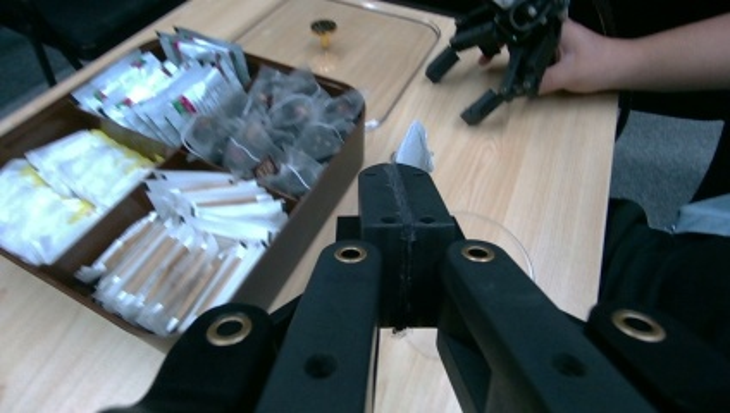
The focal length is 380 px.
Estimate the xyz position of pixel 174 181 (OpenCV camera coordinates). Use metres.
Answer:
(-0.145, -0.019, 0.283)

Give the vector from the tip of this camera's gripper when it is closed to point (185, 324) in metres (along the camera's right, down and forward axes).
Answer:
(-0.111, 0.074, 0.113)

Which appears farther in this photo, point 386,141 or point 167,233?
point 386,141

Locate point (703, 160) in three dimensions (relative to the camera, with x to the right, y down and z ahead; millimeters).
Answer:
(1128, -153, 1237)

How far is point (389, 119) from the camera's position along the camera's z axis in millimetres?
405

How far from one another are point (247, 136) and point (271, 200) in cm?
5.7

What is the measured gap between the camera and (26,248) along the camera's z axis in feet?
0.879

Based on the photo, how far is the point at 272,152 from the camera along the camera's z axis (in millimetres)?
288

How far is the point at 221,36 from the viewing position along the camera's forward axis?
0.497 metres

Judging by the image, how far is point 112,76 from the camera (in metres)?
0.355

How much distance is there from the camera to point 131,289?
23.2 centimetres

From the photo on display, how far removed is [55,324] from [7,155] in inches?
5.87

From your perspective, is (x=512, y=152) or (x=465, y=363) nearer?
(x=465, y=363)

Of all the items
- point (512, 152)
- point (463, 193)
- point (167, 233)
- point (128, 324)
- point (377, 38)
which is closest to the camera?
point (128, 324)

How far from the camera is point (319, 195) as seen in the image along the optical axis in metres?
0.283

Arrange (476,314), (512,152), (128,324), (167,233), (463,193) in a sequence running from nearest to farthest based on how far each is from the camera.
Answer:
(476,314)
(128,324)
(167,233)
(463,193)
(512,152)

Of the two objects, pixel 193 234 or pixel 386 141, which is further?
pixel 386 141

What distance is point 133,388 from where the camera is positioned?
24.6cm

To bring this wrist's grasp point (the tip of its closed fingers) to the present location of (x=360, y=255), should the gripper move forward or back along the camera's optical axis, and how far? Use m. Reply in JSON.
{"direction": "back", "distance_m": 0.028}

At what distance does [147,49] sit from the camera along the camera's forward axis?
0.377 metres

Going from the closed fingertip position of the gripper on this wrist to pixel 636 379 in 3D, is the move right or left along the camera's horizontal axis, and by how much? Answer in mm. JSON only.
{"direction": "right", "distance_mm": 33}

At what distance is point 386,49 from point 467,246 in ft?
1.490

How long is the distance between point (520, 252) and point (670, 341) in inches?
10.55

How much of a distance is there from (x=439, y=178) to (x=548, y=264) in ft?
0.395

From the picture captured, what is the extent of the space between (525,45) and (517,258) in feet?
0.690

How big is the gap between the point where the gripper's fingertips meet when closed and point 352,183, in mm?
241

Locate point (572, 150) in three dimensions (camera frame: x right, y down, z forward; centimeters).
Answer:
(21.1, -5.7, 37.9)
